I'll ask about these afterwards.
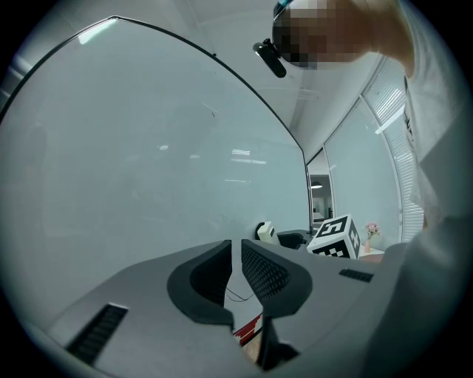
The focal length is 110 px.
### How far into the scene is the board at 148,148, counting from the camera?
11.9 cm

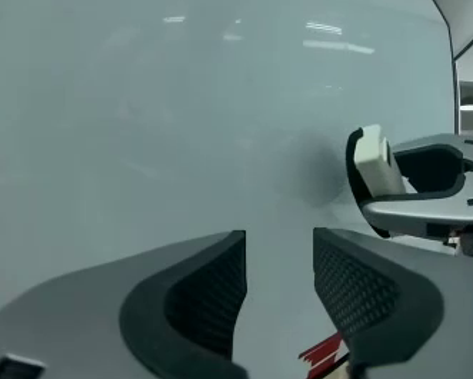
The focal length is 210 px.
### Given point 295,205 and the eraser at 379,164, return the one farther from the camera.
point 295,205

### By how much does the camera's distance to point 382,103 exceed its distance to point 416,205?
11.5 cm

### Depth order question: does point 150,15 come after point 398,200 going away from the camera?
nope

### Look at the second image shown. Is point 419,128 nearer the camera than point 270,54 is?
nope

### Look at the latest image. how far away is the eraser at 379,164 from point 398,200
3.7 cm

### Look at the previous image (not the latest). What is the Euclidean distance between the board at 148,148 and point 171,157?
3.4 cm

